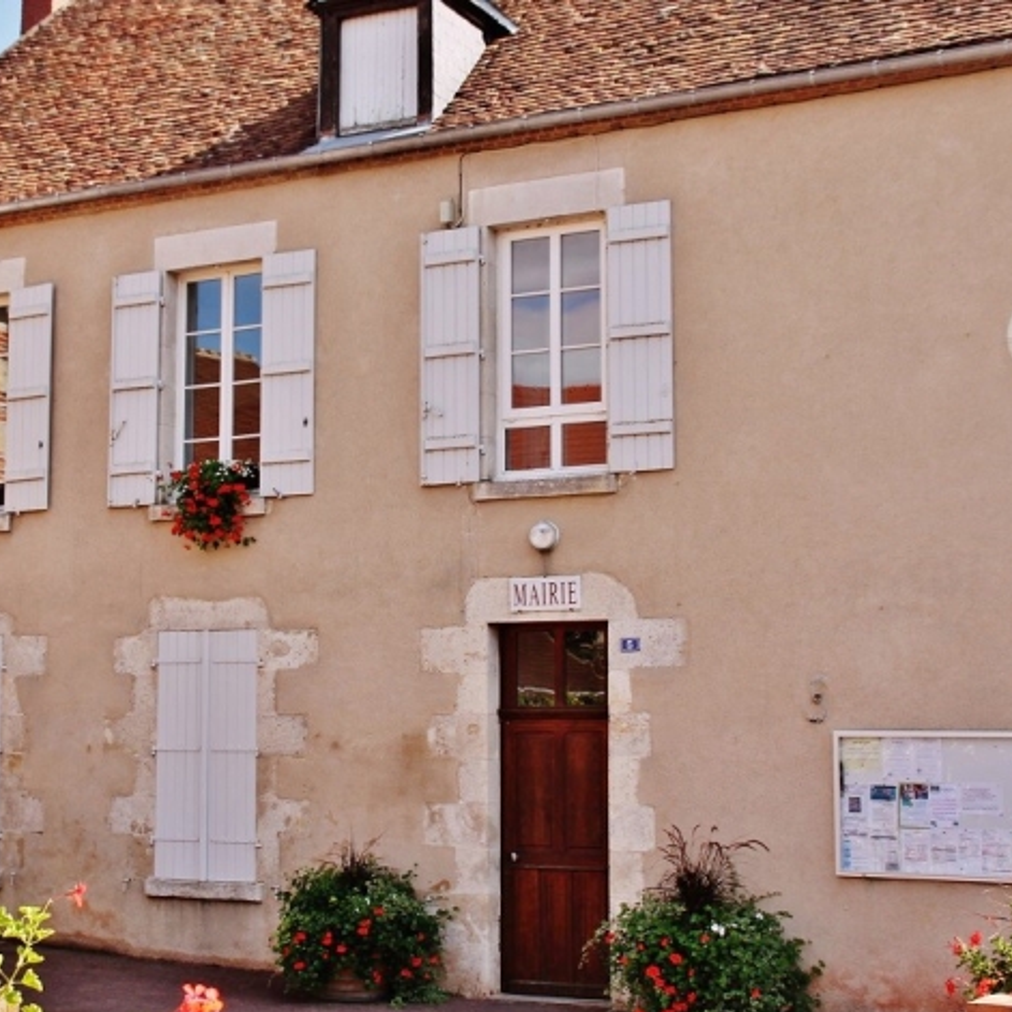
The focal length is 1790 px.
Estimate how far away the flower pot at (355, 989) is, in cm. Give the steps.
Endpoints: (323, 989), (383, 992)
True span ≈ 30.4 cm
Span in pixels = sqrt((383 - 323)^2 + (992 - 989)^2) = 60 px
Distance = focal length * true span / span in pixels = 1790 * 30.4 / 60 = 906.9 cm
